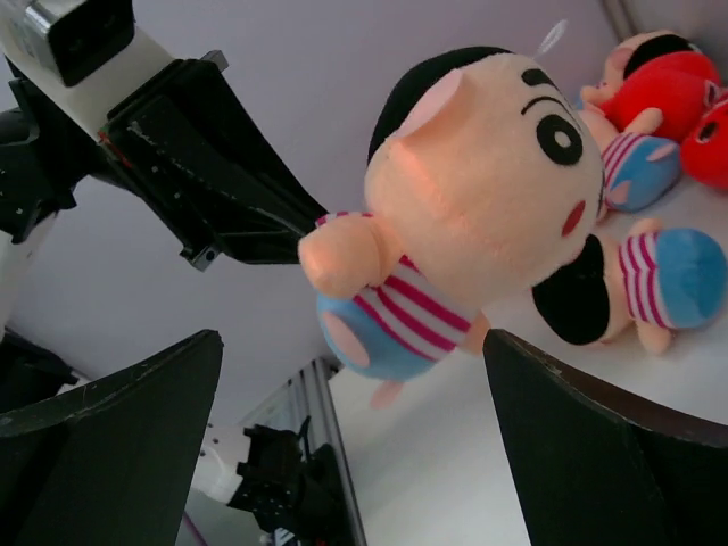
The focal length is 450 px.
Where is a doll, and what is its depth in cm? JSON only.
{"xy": [484, 188], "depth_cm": 15.2}
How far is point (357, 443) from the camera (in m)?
0.602
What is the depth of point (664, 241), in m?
0.384
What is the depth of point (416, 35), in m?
0.630
